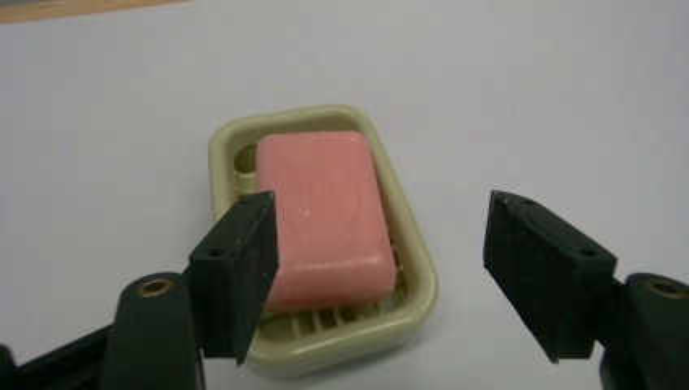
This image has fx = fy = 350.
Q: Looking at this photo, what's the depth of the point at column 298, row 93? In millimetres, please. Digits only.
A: 241
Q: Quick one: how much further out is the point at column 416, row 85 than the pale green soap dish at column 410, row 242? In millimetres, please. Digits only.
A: 99
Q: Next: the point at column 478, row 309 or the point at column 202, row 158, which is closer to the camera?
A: point at column 478, row 309
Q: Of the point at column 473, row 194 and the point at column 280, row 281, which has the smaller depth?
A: point at column 280, row 281
